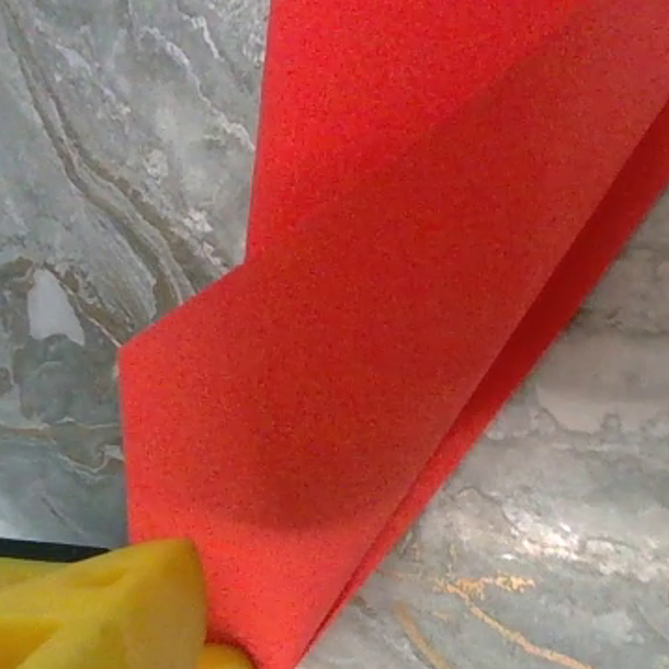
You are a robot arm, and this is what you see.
Where is the red paper sheet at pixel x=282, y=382 left-right relative to the gripper fingers, and how far? No need to be exact. Tell me briefly.
=> Should be 2 cm to the left.
On the wrist camera, does the arm need to shift up or down to be pointed dead at the red paper sheet? Tell me briefly.
=> In the picture, up.
Can you tell how far the red paper sheet is from the camera? No need to be exact. Tell me briefly.
=> Roughly 10 cm from the viewpoint.
